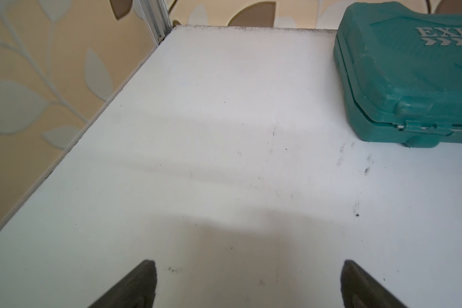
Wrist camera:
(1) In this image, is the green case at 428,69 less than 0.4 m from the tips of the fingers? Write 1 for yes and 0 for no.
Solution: 1
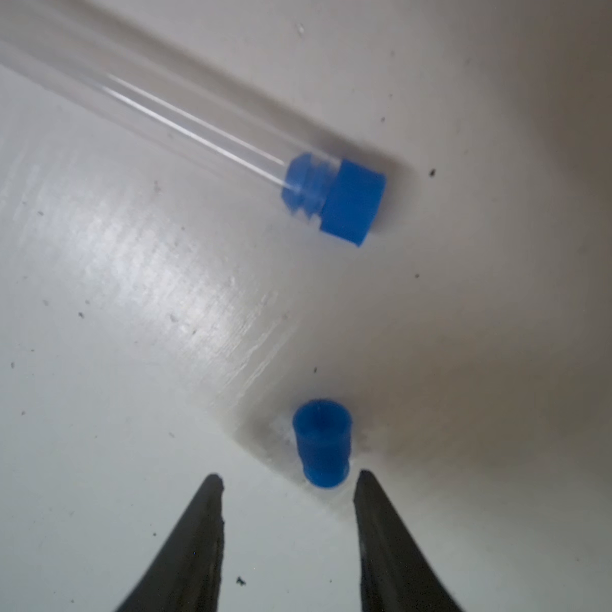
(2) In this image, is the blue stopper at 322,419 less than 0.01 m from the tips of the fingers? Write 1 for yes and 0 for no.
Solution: 0
